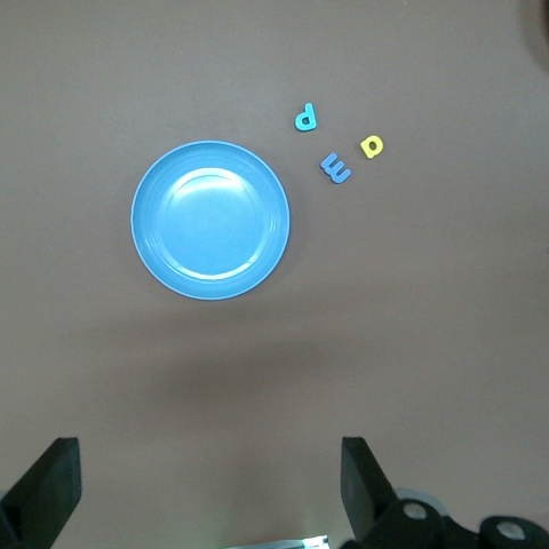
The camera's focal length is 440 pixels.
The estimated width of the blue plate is 19.7 cm.
